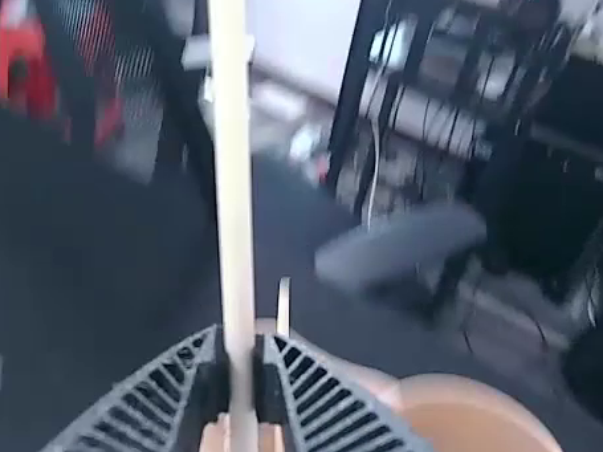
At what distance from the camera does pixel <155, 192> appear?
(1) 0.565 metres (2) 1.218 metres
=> (1)
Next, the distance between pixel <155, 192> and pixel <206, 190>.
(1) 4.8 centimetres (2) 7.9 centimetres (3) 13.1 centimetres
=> (1)
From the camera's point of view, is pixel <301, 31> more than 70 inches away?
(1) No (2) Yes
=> (2)
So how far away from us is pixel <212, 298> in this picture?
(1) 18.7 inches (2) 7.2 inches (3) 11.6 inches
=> (1)
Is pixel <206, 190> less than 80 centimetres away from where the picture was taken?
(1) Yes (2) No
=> (1)
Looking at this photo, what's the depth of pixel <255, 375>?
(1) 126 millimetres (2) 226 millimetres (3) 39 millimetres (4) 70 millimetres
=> (1)
